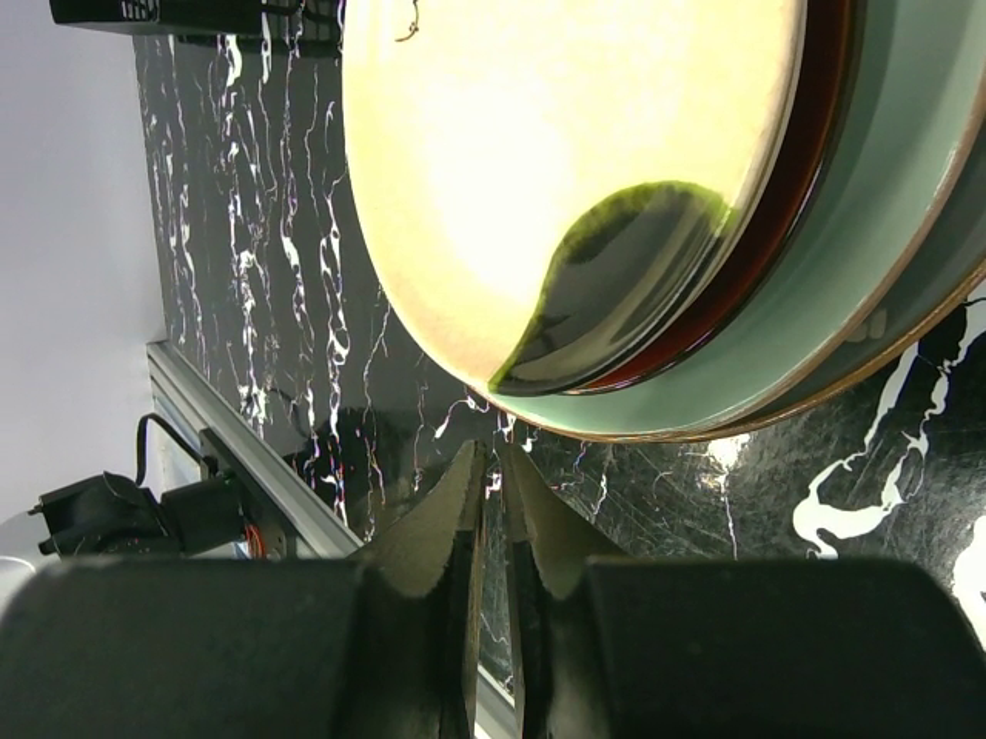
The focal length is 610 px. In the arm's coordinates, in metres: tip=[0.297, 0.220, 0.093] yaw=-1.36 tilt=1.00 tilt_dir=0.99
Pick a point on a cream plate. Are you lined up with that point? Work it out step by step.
Cream plate: at (560, 157)
Where the gripper would land if lowered straight down: (584, 424)
Error right in the picture ≈ 0.000 m
Error up in the picture ≈ 0.072 m
Picture right, in the arm's axes = (cos(yaw), sin(yaw)) = (cos(-1.36), sin(-1.36)) = (0.209, -0.978)
Picture up, in the arm's axes = (-sin(yaw), cos(yaw)) = (0.978, 0.209)
Move = error right * picture right + error up * picture up = 0.000 * (0.209, -0.978) + 0.072 * (0.978, 0.209) = (0.070, 0.015) m
Target = tip + move = (0.297, 0.220) + (0.070, 0.015) = (0.367, 0.235) m
Distance to move = sqrt(0.070^2 + 0.015^2) = 0.072 m
Lined up (within 0.02 m)? 0.072 >= 0.02, so no
